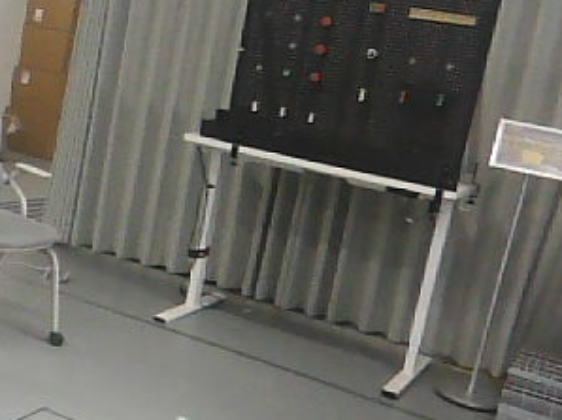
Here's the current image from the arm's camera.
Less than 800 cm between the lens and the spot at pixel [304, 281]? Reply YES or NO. YES
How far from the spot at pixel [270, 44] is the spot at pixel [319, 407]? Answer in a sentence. The real-world distance between the spot at pixel [319, 407] and the spot at pixel [270, 44] is approximately 143 cm.
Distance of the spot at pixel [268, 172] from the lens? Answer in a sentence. The image puts the spot at pixel [268, 172] at a depth of 444 cm.
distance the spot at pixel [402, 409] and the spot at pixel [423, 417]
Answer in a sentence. Measured point to point, the spot at pixel [402, 409] and the spot at pixel [423, 417] are 8 cm apart.
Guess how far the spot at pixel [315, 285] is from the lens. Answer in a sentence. The distance between the lens and the spot at pixel [315, 285] is 439 cm.
